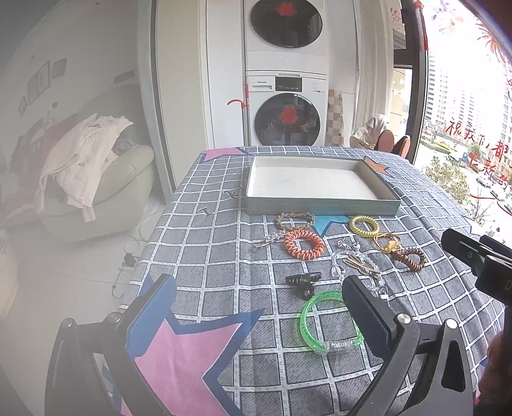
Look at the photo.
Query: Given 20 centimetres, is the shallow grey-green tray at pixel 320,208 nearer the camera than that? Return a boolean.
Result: False
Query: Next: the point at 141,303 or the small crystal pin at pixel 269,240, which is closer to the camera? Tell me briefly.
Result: The point at 141,303, it seems.
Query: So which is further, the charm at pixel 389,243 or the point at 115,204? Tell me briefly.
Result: The point at 115,204, it's more distant.
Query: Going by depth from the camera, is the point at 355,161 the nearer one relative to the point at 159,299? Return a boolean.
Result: False
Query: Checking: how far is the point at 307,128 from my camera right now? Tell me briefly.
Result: It's 133.9 centimetres away.
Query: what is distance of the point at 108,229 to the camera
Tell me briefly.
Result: I'd say 93.7 centimetres.
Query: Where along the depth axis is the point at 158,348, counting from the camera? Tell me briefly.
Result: That's 15.5 centimetres.
